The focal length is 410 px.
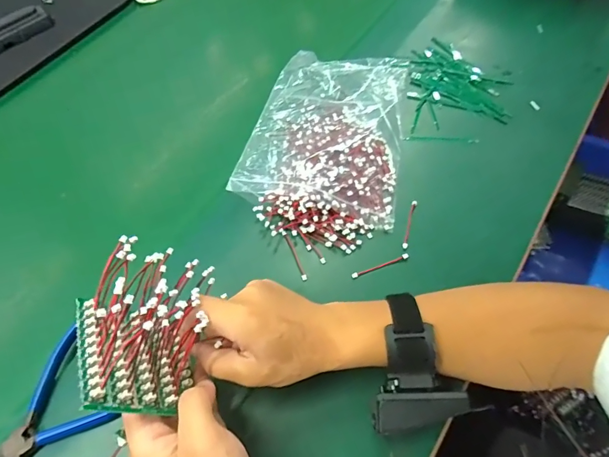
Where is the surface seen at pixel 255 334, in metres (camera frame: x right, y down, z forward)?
(-0.033, 0.073, 0.279)

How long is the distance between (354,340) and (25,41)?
70.5cm

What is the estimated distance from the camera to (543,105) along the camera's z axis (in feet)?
1.56

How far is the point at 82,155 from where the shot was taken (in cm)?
96.6

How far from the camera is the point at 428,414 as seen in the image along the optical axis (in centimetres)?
30.2

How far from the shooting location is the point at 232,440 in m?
0.26

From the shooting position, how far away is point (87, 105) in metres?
0.95

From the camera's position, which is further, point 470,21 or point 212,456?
point 470,21

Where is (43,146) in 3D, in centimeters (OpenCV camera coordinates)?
(-56.4, -17.7, 87.7)

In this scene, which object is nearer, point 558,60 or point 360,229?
point 360,229

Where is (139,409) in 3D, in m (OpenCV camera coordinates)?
(-0.104, 0.114, 0.255)

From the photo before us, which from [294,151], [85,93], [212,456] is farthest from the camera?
[85,93]

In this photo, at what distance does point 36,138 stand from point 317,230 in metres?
0.77

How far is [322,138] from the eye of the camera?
45.5 cm

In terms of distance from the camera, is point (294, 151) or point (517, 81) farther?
point (517, 81)

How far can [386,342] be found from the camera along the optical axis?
11.70 inches

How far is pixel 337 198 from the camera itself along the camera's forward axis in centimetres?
40.7

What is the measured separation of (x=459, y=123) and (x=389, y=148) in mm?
95

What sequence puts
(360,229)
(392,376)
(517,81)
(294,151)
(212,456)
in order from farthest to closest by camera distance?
1. (517,81)
2. (294,151)
3. (360,229)
4. (392,376)
5. (212,456)

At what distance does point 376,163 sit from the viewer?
441mm

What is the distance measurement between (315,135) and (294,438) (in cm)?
30.7

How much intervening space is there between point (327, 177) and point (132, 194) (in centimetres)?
80.0

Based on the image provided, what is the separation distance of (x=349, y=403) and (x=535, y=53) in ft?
1.64
